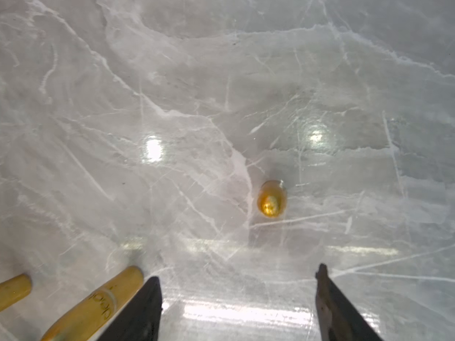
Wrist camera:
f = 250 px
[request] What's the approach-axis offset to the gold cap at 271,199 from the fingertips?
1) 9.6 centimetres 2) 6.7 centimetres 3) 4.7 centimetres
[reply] 3) 4.7 centimetres
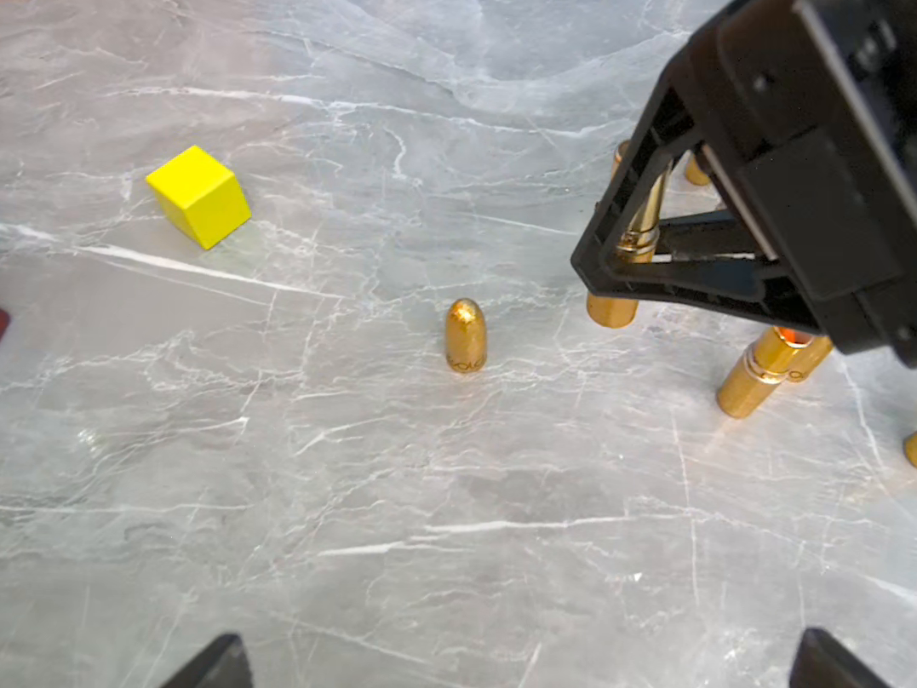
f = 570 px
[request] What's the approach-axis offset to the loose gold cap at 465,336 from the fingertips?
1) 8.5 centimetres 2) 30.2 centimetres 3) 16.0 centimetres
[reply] 3) 16.0 centimetres
